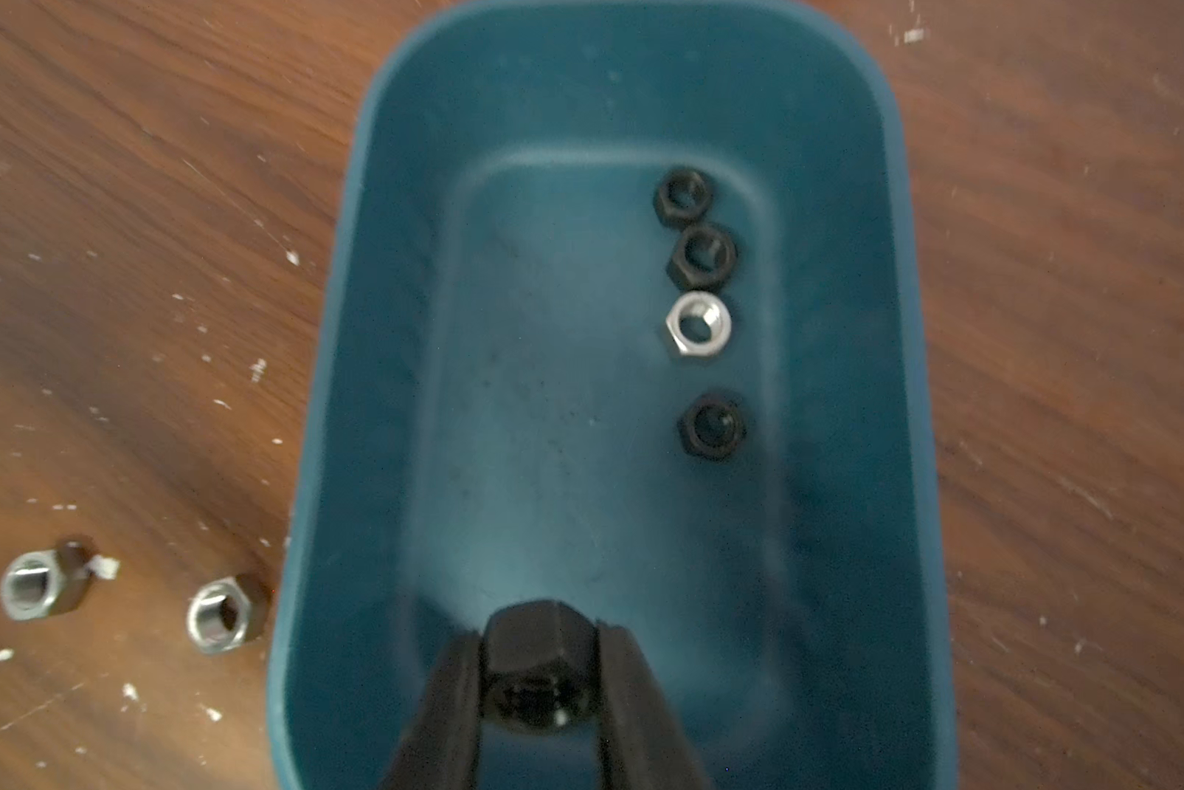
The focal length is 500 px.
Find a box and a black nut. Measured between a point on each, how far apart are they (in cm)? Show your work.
Box: pixel (323, 362), depth ≈ 14.8 cm
Black nut: pixel (541, 636), depth ≈ 8.5 cm
Difference in the image plane ≈ 7.7 cm
Depth difference = 14.8 - 8.5 = 6.3 cm
Straight-line distance = sqrt(difference in the image plane^2 + depth difference^2) = sqrt(7.7^2 + 6.3^2) = 9.9 cm
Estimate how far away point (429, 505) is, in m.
0.198
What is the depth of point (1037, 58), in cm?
22.4
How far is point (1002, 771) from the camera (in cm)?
16.2
